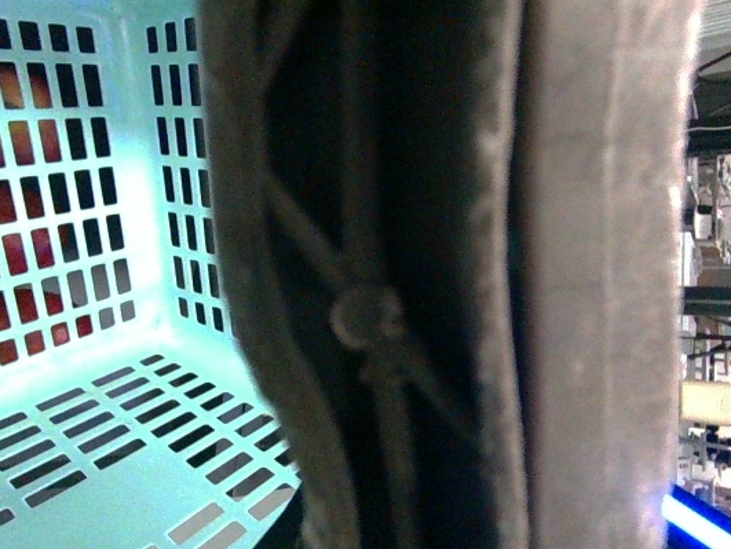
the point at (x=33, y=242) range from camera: 0.287m.
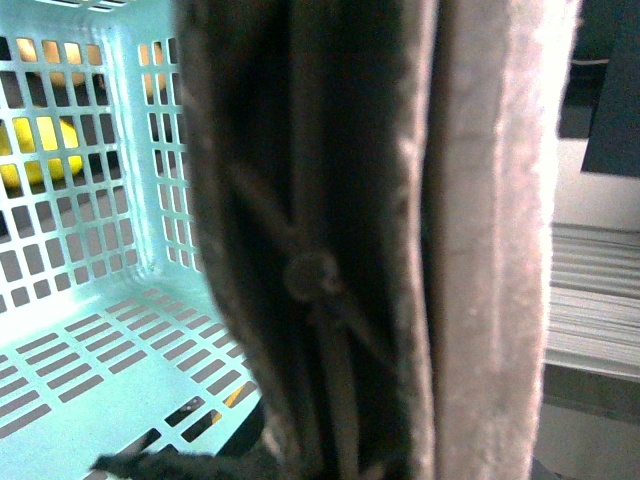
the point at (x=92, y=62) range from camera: 0.275m.
